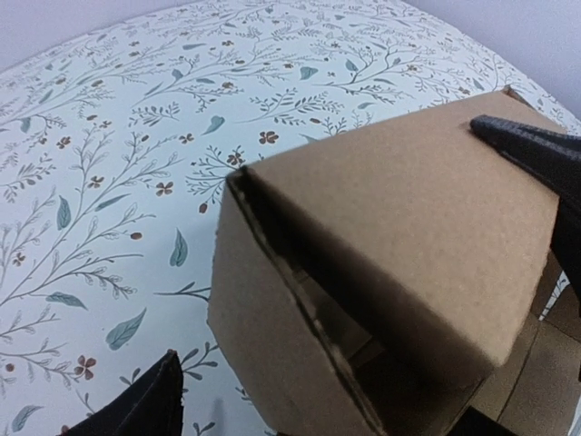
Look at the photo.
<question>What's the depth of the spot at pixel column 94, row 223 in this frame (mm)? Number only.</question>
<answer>190</answer>
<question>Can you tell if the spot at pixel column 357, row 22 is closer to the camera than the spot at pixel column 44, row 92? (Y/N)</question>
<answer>N.</answer>
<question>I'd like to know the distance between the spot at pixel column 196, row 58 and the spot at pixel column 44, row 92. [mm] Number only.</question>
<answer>208</answer>
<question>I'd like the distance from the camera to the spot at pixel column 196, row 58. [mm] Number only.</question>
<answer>328</answer>
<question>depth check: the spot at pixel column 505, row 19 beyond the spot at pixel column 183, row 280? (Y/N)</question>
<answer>Y.</answer>
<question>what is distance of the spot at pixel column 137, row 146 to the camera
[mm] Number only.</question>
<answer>236</answer>
